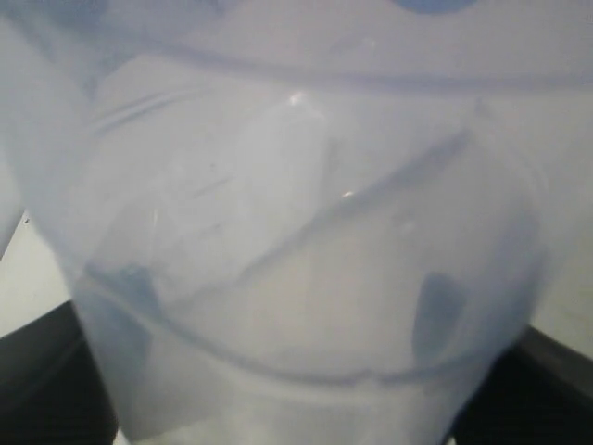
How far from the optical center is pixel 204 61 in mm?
301

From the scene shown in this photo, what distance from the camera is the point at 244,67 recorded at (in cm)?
29.7

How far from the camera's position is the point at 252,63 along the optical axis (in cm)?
29.7

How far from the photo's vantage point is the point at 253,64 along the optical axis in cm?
29.6
